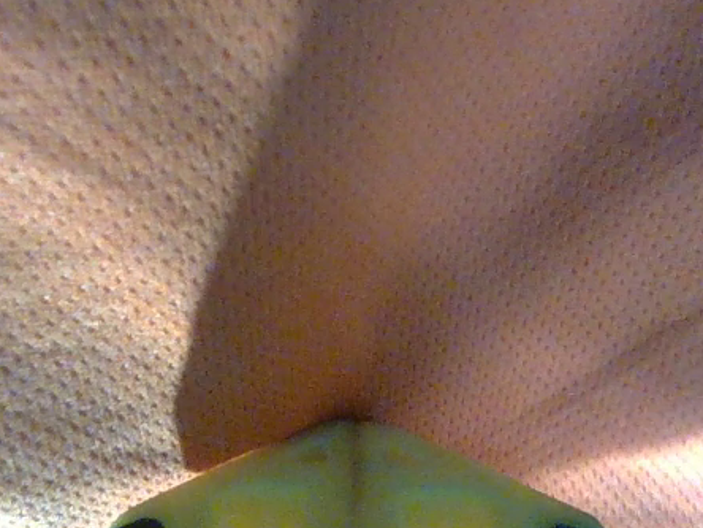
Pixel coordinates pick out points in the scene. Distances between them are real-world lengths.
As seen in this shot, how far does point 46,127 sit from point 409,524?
0.060 metres

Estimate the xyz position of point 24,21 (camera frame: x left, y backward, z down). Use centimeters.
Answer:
(3.5, -6.4, -2.6)

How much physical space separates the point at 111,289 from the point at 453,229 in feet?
0.148

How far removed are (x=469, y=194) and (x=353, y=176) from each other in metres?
0.015

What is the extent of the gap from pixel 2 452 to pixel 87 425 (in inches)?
0.47

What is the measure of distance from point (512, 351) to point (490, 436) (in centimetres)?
1.5

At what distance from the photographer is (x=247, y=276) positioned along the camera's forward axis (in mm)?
81

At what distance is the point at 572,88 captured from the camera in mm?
75

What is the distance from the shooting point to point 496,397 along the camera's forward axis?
91 millimetres

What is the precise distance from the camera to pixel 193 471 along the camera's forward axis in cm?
9.3

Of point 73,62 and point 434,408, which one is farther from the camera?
point 434,408

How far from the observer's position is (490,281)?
0.084m

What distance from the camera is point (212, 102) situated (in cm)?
7.0

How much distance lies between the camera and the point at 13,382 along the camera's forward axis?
0.082m

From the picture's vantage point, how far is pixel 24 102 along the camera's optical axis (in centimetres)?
6.7

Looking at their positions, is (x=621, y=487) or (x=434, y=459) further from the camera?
(x=621, y=487)

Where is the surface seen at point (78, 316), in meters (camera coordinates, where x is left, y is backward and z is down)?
(0.036, -0.080, 0.007)

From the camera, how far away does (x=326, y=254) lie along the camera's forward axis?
0.267ft

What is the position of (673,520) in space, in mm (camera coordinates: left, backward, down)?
(-53, -104, 42)

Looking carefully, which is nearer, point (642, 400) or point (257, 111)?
point (257, 111)

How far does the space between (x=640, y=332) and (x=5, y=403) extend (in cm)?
8.8
